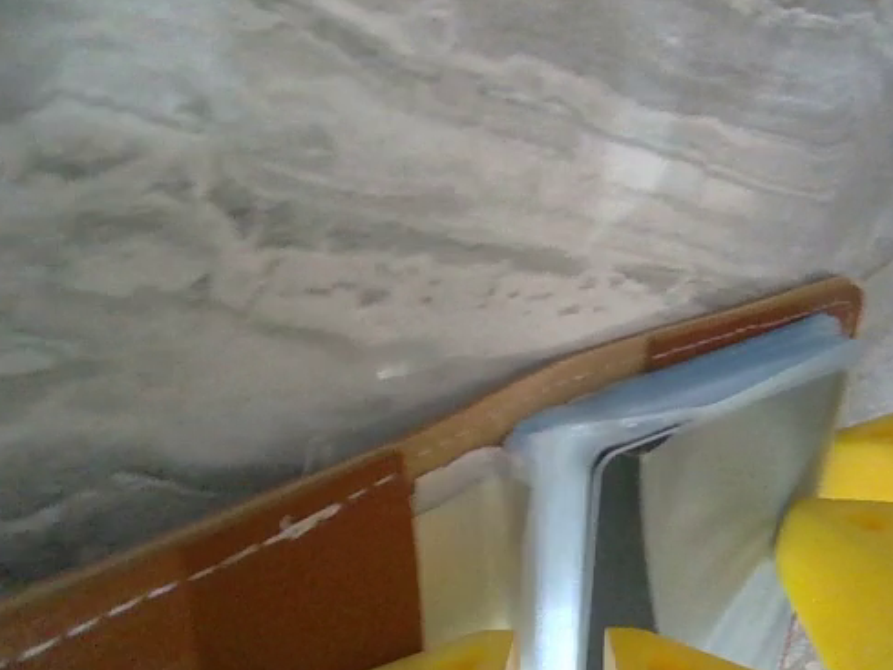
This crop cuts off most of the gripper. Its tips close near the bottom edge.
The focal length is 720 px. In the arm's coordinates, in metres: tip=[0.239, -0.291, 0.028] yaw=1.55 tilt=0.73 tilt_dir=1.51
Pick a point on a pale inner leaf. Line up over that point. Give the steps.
Pale inner leaf: pixel (552, 563)
Spot straight below the gripper: (545, 654)
Offset right in the image ≈ 0.003 m
Offset up in the image ≈ 0.012 m
Image right, in the arm's axes = (cos(yaw), sin(yaw)) = (cos(1.55), sin(1.55)) = (0.021, 1.000)
Image up, in the arm's axes = (-sin(yaw), cos(yaw)) = (-1.000, 0.021)
Move = offset right × image right + offset up × image up = 0.003 × (0.021, 1.000) + 0.012 × (-1.000, 0.021) = (-0.012, 0.003) m
Target = tip + move = (0.239, -0.291) + (-0.012, 0.003) = (0.227, -0.288) m
Distance to move = √((-0.012)² + 0.003²) = 0.012 m
Lined up already (within 0.02 m)? 0.012 < 0.02, so yes
